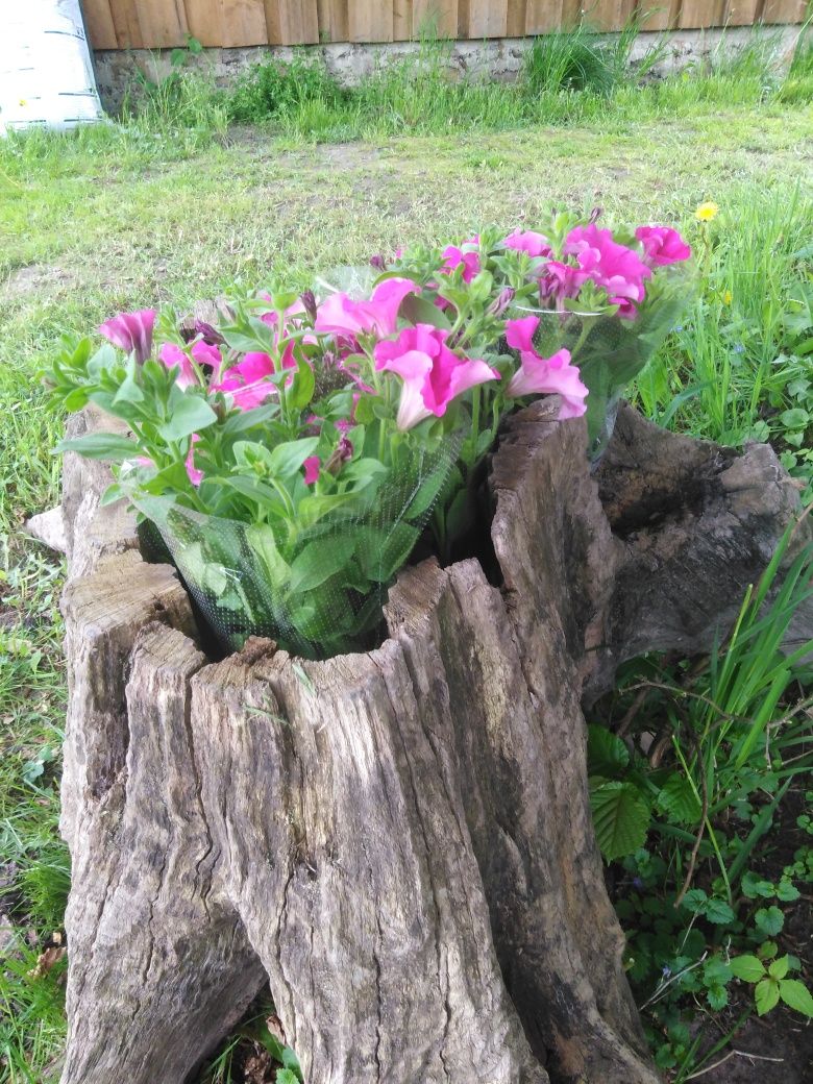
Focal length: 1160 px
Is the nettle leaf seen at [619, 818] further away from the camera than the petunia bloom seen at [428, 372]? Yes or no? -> yes
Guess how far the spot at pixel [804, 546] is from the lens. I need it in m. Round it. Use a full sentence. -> The estimated depth of the spot at pixel [804, 546] from the camera is 1.02 meters.
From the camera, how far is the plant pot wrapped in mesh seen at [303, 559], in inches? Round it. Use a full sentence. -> The z-distance from the camera to the plant pot wrapped in mesh seen at [303, 559] is 27 inches.
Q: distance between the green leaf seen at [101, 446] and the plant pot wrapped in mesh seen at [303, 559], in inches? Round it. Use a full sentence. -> The vector from the green leaf seen at [101, 446] to the plant pot wrapped in mesh seen at [303, 559] has a length of 5 inches.
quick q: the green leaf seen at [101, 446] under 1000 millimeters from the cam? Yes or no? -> yes
